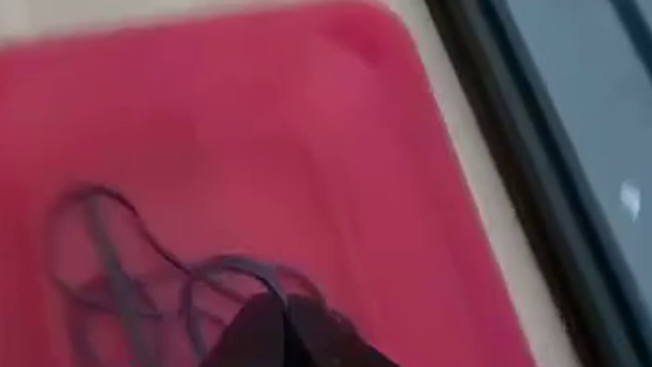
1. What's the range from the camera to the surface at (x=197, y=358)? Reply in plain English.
I'd say 19.0 cm.
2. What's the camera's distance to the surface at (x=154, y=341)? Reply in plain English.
18.8 cm from the camera.
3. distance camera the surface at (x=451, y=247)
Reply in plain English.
17.4 cm, roughly.
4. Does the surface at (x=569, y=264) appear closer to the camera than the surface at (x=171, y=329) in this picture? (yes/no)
No
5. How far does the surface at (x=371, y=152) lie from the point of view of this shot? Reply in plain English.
Around 20.0 cm.
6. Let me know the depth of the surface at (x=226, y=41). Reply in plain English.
The surface at (x=226, y=41) sits about 16.7 cm away.
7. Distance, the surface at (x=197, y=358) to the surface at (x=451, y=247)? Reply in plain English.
Close to 8.7 cm.
